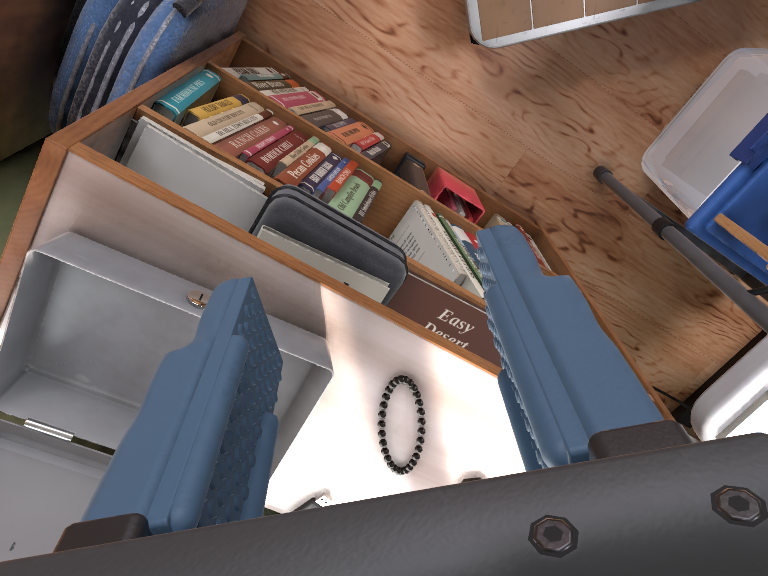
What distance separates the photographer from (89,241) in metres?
0.48

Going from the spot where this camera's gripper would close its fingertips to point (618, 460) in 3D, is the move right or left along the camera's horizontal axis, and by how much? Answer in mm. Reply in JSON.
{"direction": "right", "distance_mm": 28}

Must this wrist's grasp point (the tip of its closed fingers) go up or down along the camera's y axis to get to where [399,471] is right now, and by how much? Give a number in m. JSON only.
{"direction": "down", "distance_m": 0.188}

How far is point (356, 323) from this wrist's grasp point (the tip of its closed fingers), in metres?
0.38

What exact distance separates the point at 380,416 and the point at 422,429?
4.7cm

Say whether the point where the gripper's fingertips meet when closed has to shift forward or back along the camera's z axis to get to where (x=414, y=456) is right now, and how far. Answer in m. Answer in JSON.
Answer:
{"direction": "forward", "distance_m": 0.451}

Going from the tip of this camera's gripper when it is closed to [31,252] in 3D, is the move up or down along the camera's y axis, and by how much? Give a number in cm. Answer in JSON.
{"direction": "up", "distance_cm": 2.9}

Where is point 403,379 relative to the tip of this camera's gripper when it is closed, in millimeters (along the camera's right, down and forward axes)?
(21, 83, 402)

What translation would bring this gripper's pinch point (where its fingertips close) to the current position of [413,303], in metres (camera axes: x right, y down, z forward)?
(0.037, 0.015, 0.536)

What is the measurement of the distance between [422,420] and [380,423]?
1.64 inches

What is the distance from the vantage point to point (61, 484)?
0.51m

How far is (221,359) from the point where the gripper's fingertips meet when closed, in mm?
48

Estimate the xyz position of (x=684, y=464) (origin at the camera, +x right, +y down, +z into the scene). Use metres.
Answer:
(0.031, 0.018, 0.062)

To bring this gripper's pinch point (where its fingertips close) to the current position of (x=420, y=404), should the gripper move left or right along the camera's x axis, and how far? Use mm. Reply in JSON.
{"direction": "right", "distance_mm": 38}

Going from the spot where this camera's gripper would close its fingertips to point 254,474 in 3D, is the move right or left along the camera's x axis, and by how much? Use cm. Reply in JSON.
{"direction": "left", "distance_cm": 2.4}

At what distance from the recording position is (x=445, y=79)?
1195 millimetres

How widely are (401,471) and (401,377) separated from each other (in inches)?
4.76

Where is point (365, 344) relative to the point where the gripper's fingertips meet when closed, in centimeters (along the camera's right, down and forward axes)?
(-1.4, 4.9, 39.0)

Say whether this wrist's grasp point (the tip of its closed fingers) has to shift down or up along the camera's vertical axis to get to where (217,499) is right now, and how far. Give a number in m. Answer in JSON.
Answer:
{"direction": "down", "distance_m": 0.034}

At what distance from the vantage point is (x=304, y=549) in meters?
0.06
